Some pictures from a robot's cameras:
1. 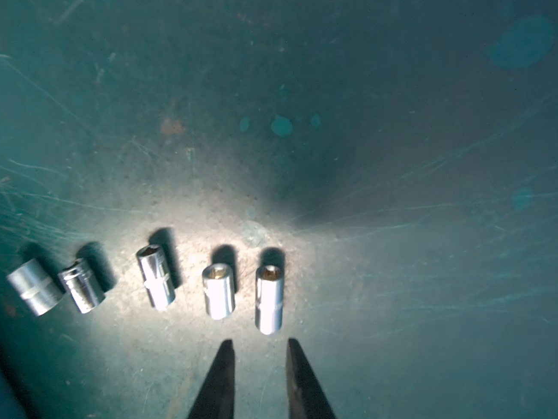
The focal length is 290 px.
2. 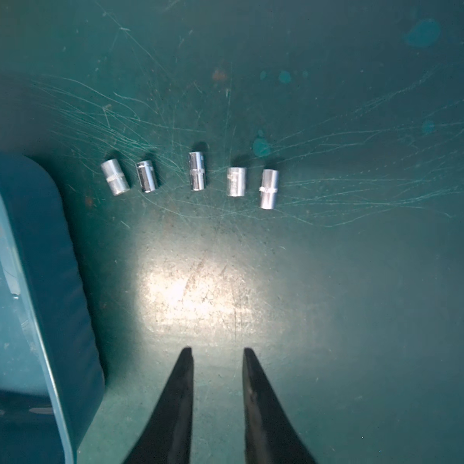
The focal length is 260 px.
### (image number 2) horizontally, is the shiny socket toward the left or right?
left

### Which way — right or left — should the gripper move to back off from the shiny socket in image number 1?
right

